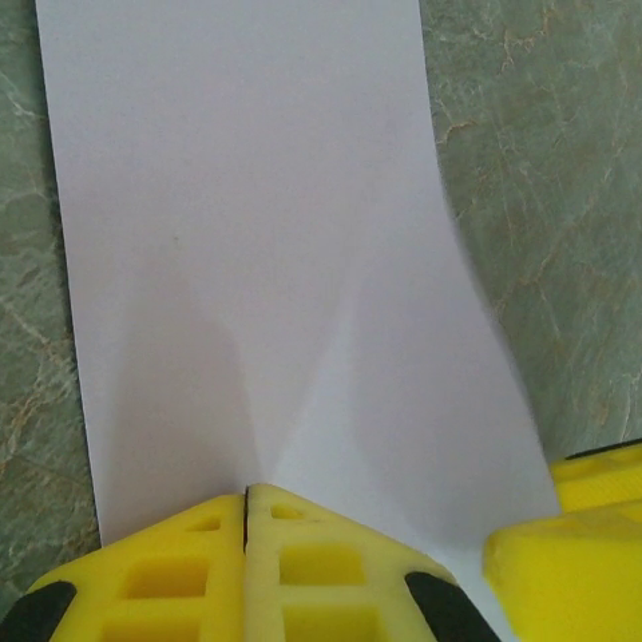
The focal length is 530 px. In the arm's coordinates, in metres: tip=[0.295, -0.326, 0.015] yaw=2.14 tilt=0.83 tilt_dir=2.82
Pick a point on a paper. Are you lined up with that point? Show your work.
Paper: pixel (282, 324)
Where the gripper would land if lowered straight down: (245, 513)
Gap right in the picture ≈ 0.009 m
Gap up in the picture ≈ 0.035 m
Picture right, in the arm's axes = (cos(yaw), sin(yaw)) = (cos(2.14), sin(2.14)) = (-0.539, 0.842)
Picture up, in the arm's axes = (-sin(yaw), cos(yaw)) = (-0.842, -0.539)
Move = gap right × picture right + gap up × picture up = 0.009 × (-0.539, 0.842) + 0.035 × (-0.842, -0.539) = (-0.034, -0.011) m
Target = tip + move = (0.295, -0.326) + (-0.034, -0.011) = (0.261, -0.337) m
Length of the move = √((-0.034)² + (-0.011)²) = 0.036 m
Lined up (within 0.02 m)? 0.036 ≥ 0.02, so no
